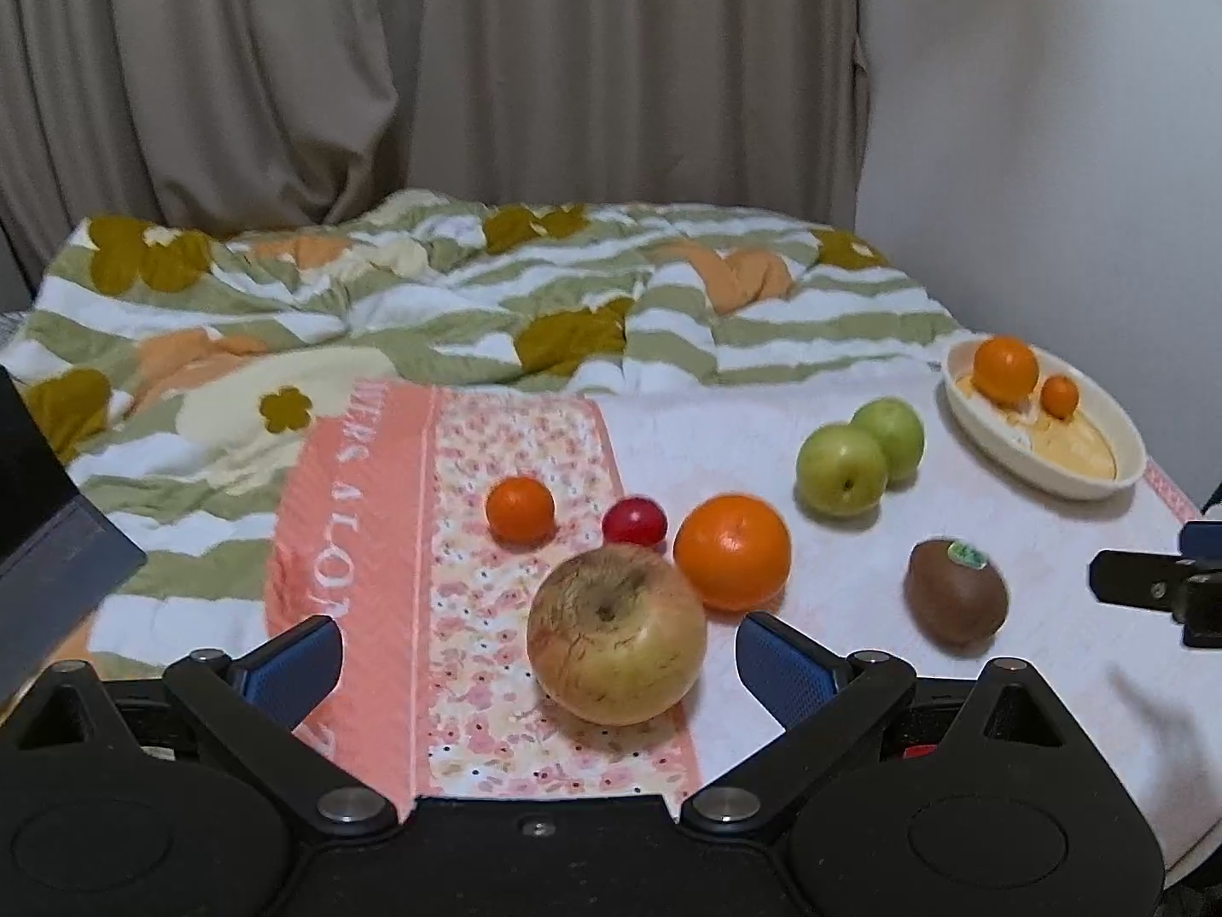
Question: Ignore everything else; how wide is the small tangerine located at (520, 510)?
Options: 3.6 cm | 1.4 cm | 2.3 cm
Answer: 3.6 cm

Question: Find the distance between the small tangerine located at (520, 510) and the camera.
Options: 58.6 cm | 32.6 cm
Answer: 32.6 cm

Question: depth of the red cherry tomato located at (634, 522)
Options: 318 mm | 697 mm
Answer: 318 mm

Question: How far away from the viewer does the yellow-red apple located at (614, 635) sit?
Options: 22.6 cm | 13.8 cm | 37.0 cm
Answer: 22.6 cm

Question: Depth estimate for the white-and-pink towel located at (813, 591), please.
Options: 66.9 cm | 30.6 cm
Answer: 30.6 cm

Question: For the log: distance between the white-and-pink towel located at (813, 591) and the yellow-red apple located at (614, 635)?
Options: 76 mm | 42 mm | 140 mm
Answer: 140 mm

